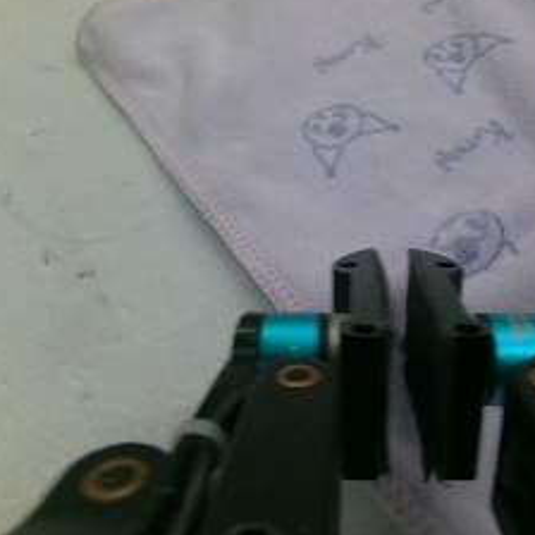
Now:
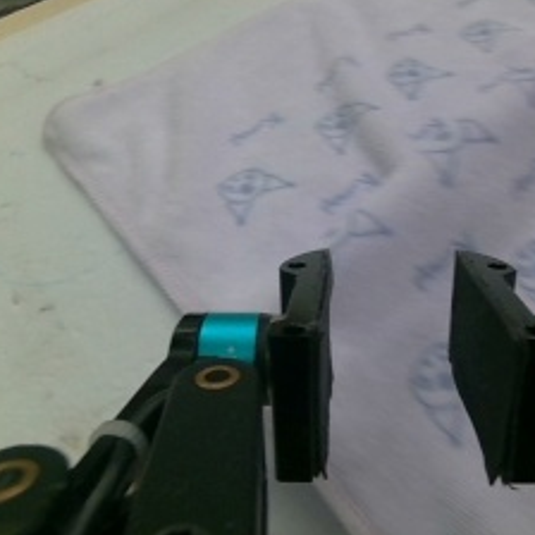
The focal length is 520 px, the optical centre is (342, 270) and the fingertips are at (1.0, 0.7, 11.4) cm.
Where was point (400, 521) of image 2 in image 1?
out of view
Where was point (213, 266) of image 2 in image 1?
[296, 226]
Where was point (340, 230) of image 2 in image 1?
[459, 192]
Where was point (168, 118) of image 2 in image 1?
[233, 33]
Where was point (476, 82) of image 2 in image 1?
out of view
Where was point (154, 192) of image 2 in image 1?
[218, 127]
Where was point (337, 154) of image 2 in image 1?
[454, 93]
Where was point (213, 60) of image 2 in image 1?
out of view
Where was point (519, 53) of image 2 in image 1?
out of view
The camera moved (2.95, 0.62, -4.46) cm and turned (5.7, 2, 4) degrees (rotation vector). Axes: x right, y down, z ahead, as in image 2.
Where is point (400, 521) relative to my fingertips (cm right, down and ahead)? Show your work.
Same point in image 1: out of view, so can't triangulate
Depth by eye ~ 13.4 cm
Right of the camera = (x - centre x) * depth / focal length = (400 - 342) * 13.4 / 520 = 1.5 cm
Down from the camera = (y - centre y) * depth / focal length = (521 - 270) * 13.4 / 520 = 6.5 cm
Offset = (right, down, depth) - fingertips = (1.5, 6.5, 13.4) - (1.0, 0.7, 11.4) = (0.5, 5.8, 2.0) cm
Between the fingers? no
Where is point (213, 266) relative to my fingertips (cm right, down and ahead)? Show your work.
Same point in image 1: (296, 226)
Lens distortion: small
Corrected for the turn = (296, 226) rotated by (-5.7, -2, -4) degrees = (277, 282)
Shift in x = 277 - 213 = 64 px
Pixels from centre = 277 - 342 = -65 px
Depth = (focal length * move right - pixels from centre * move ahead) / shift = (520 * 2.95 - (-65) * (-4.46)) / 64 = (1534 - 289.9) / 64 = 1244.1 / 64 = 19.4 cm
Right of the camera = (x - centre x) * depth / focal length = (213 - 342) * 19.4 / 520 = -4.8 cm
Down from the camera = (y - centre y) * depth / focal length = (266 - 270) * 19.4 / 520 = -0.1 cm
Offset = (right, down, depth) - fingertips = (-4.8, -0.1, 19.4) - (1.0, 0.7, 11.4) = (-5.8, -0.8, 8.0) cm
Between the fingers? no
